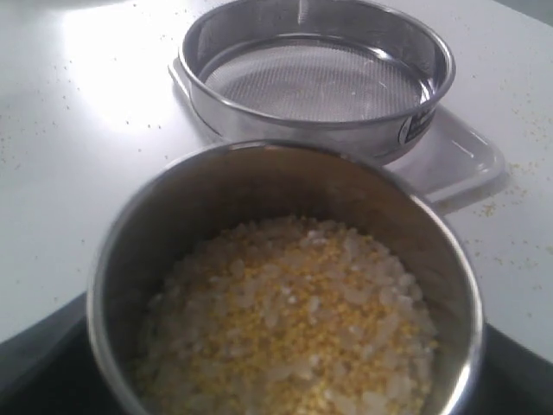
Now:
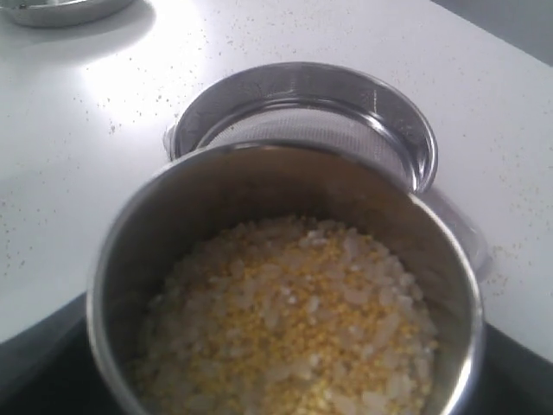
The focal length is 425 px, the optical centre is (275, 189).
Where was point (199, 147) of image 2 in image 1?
[205, 68]
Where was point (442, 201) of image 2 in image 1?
[456, 123]
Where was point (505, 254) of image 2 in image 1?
[522, 171]
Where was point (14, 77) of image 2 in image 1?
[15, 16]
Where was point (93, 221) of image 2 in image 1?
[93, 133]
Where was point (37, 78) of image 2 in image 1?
[39, 18]
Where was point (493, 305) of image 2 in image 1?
[513, 213]
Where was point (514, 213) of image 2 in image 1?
[528, 138]
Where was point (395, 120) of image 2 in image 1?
[407, 49]
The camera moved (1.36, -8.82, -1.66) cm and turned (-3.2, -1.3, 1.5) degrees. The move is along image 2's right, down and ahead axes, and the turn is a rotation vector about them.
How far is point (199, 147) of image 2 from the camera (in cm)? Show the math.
Match in image 1: (205, 68)
Lens distortion: small
With the camera's turn undone = (205, 68) rotated by (3.2, 1.3, -1.5) degrees = (210, 44)
Shift in y = 44 - 147 = -103 px
Pixels from centre = 44 - 189 = -145 px
Depth = (focal length · move down - pixels from centre · move ahead) / shift = (425 · (-8.82) - (-145) · (-1.66)) / (-103) = (-3748.5 - 240.7) / (-103) = -3989.2 / (-103) = 38.7 cm
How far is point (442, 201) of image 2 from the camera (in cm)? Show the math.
Match in image 1: (456, 123)
Lens distortion: small
With the camera's turn undone = (456, 123) rotated by (3.2, 1.3, -1.5) degrees = (467, 93)
Shift in y = 93 - 201 = -108 px
Pixels from centre = 93 - 189 = -96 px
Depth = (focal length · move down - pixels from centre · move ahead) / shift = (425 · (-8.82) - (-96) · (-1.66)) / (-108) = (-3748.5 - 159.36) / (-108) = -3907.86 / (-108) = 36.2 cm
